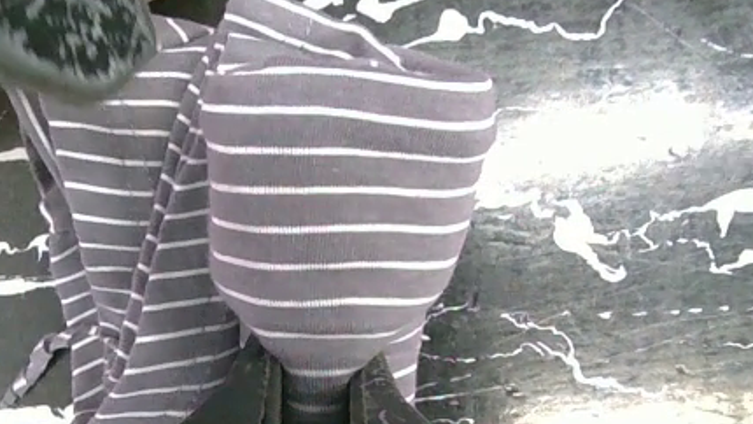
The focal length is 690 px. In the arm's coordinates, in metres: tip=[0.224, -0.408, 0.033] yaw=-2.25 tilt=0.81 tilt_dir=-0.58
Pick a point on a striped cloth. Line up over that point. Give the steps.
Striped cloth: at (270, 186)
Where the gripper would land: (324, 359)
Error right in the picture ≈ -0.005 m
Error up in the picture ≈ 0.035 m
Picture right, in the arm's axes = (cos(yaw), sin(yaw)) = (cos(-2.25), sin(-2.25)) = (-0.628, -0.778)
Picture up, in the arm's axes = (-sin(yaw), cos(yaw)) = (0.778, -0.628)
Move = error right · picture right + error up · picture up = -0.005 · (-0.628, -0.778) + 0.035 · (0.778, -0.628) = (0.030, -0.018) m
Target = tip + move = (0.224, -0.408) + (0.030, -0.018) = (0.254, -0.426) m
Distance to move = √(0.030² + (-0.018)²) = 0.035 m
Already lined up (within 0.02 m)? 0.035 ≥ 0.02, so no
